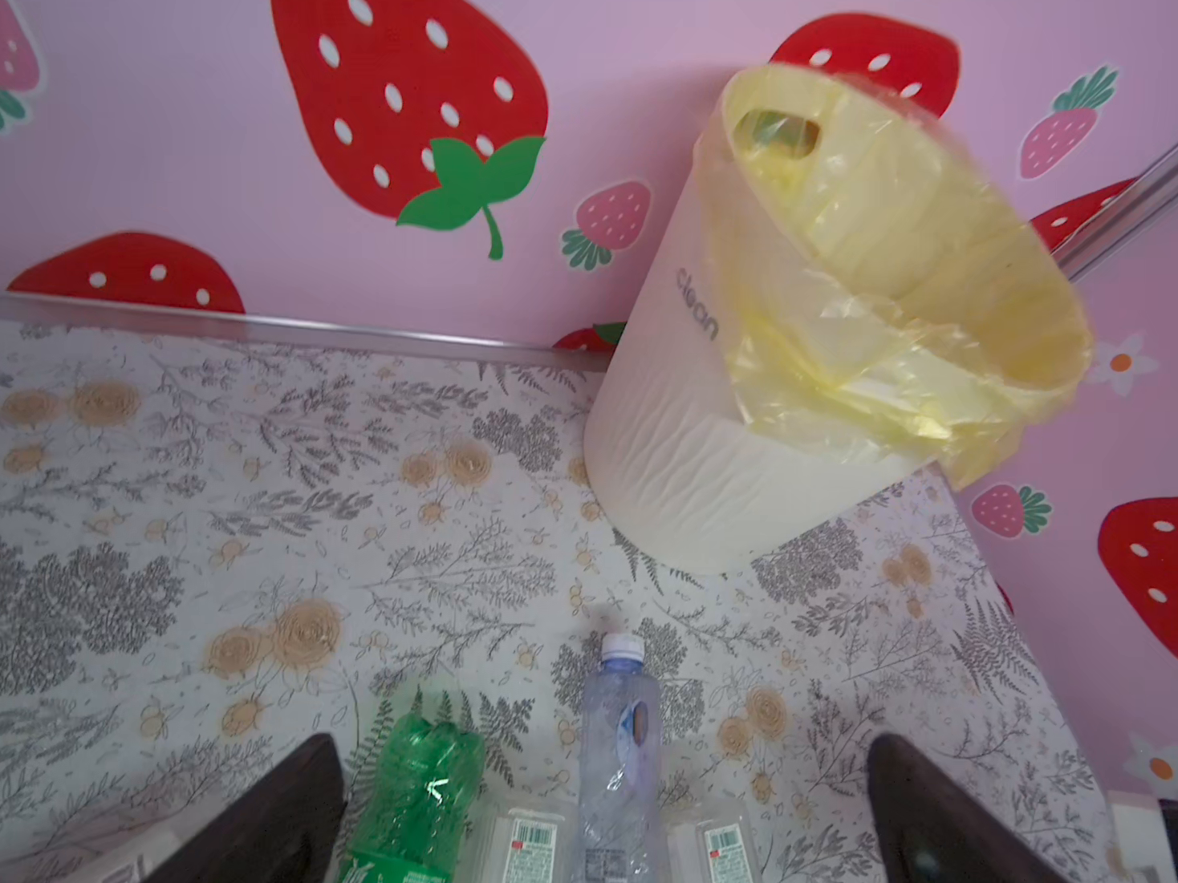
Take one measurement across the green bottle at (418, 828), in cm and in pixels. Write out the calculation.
True span ~ 5.6 cm
Edge pixels: (365, 809), (459, 844)
Span in the image = sqrt((459 - 365)**2 + (844 - 809)**2) = 100 px
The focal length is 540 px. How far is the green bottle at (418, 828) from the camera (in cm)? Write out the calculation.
Distance = focal length * true span / span in the image = 540 * 5.6 / 100 = 30.2 cm
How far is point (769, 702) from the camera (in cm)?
46.8
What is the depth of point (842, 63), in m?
0.41
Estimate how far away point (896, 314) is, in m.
0.25
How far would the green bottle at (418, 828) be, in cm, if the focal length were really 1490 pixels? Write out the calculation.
Distance = focal length * true span / span in the image = 1490 * 5.6 / 100 = 83.4 cm
